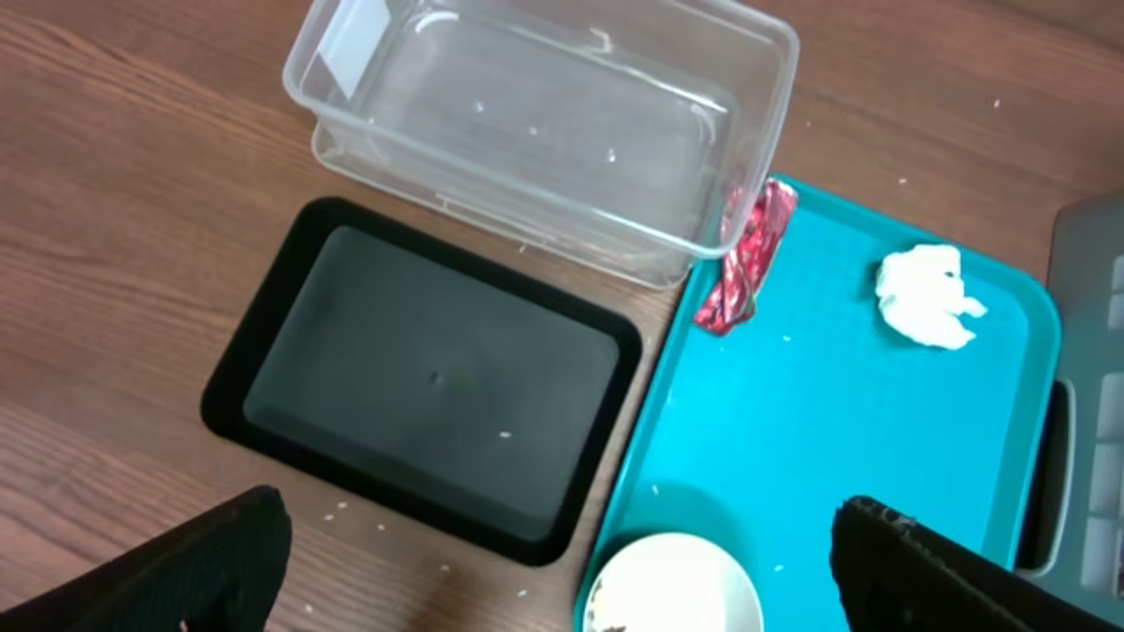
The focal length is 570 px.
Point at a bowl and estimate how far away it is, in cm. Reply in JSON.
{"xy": [673, 587], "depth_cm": 40.5}
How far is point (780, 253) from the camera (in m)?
0.47
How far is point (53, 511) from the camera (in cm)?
39.5
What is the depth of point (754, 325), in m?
0.46
